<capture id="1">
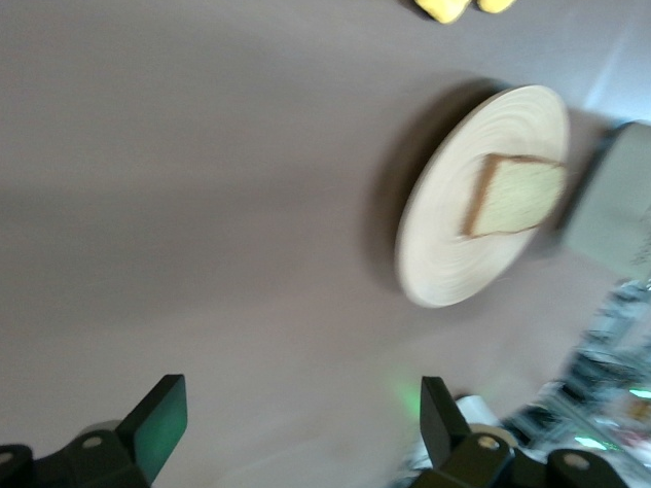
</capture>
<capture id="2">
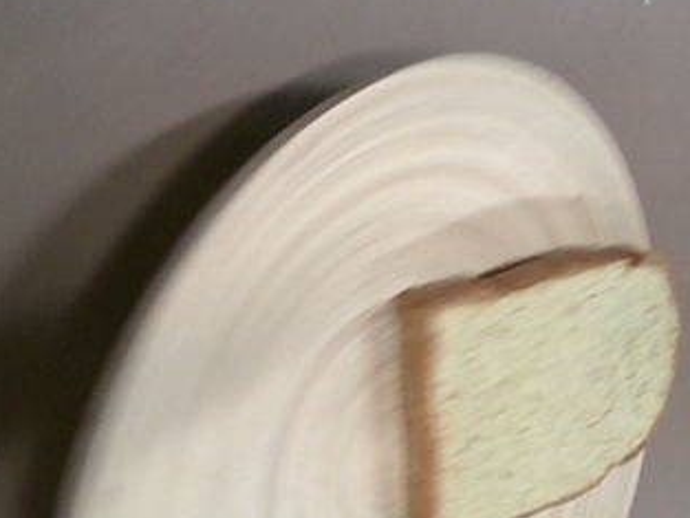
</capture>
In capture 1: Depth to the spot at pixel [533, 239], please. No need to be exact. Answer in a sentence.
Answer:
The estimated depth of the spot at pixel [533, 239] from the camera is 72 cm.
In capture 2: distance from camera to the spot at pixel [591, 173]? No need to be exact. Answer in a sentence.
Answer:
The spot at pixel [591, 173] is at a depth of 37 cm.
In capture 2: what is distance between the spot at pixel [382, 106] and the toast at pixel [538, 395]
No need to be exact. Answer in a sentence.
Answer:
A string stretched from the spot at pixel [382, 106] to the toast at pixel [538, 395] would measure 14 cm.
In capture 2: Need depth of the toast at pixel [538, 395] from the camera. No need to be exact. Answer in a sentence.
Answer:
Along the camera's viewing axis, the toast at pixel [538, 395] is 35 cm out.
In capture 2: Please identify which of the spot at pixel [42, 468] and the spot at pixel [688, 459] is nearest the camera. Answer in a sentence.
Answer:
Between the spot at pixel [688, 459] and the spot at pixel [42, 468], the nearer to the camera turns out to be the spot at pixel [42, 468].
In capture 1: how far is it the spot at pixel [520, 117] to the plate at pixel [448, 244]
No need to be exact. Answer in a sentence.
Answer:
The 3D distance between the spot at pixel [520, 117] and the plate at pixel [448, 244] comes to 18 cm.
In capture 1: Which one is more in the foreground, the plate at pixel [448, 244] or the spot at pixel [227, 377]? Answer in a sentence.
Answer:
Of the plate at pixel [448, 244] and the spot at pixel [227, 377], the lower depth value goes to the spot at pixel [227, 377].
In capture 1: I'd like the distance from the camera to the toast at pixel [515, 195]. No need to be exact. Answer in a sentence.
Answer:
The camera sees the toast at pixel [515, 195] at a depth of 54 cm.
